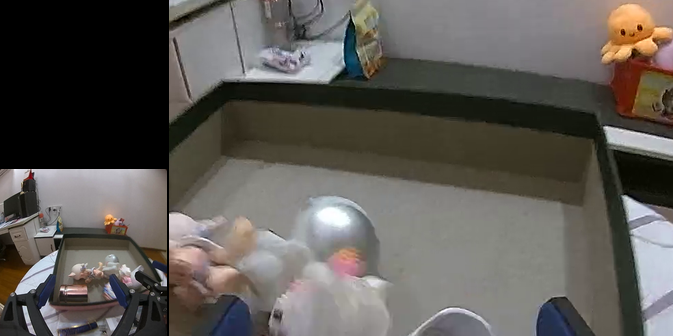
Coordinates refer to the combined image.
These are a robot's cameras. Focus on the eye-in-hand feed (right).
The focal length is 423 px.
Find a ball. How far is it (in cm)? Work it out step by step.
Position in the image: (338, 233)
Edge pixels: (296, 219), (378, 241)
Apparent size = √((378 − 296)² + (241 − 219)²) = 85 px
True size ≈ 3.5 cm
Depth = focal length × true size ÷ apparent size = 423 × 3.5 ÷ 85 = 17.4 cm
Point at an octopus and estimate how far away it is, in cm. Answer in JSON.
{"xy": [633, 31], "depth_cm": 86.6}
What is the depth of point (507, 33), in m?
1.135
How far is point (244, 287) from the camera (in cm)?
16.2
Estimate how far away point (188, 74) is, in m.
0.948
